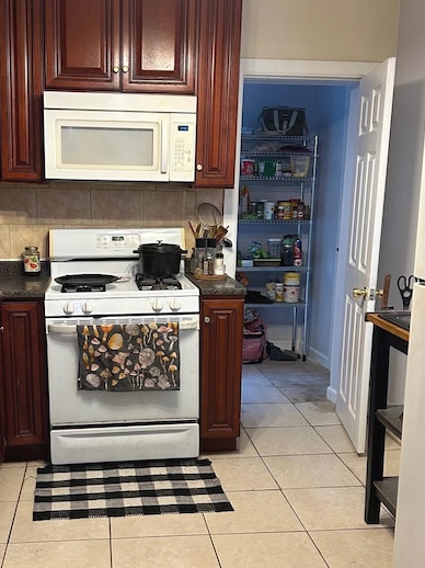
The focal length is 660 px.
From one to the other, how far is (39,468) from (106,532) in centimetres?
70

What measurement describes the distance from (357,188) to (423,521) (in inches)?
89.1

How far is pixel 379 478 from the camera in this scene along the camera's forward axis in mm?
2780

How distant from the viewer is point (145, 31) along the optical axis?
3267 millimetres

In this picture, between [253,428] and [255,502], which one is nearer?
[255,502]

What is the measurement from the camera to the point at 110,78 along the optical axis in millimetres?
3257

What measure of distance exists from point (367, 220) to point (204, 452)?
4.79 feet

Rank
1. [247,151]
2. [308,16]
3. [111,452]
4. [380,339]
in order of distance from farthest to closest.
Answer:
[247,151] → [308,16] → [111,452] → [380,339]

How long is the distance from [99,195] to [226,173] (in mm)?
735

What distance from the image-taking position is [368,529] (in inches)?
108

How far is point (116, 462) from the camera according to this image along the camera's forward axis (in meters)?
3.23

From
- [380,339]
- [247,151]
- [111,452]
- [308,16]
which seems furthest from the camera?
[247,151]

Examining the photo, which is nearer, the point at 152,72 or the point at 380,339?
the point at 380,339

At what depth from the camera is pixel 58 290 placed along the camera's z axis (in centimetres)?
313

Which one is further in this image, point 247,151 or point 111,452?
point 247,151

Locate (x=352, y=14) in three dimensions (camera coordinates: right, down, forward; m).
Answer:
(0.77, -1.48, 3.81)

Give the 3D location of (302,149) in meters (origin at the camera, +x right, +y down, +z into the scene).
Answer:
(0.70, -1.04, 5.28)

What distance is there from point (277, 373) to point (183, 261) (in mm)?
1554

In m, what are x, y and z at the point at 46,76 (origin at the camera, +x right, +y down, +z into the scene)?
(-0.81, -1.00, 3.21)

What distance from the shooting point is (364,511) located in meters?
2.86

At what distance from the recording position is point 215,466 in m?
3.27

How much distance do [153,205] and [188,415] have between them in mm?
1220

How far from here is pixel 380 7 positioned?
3.83m
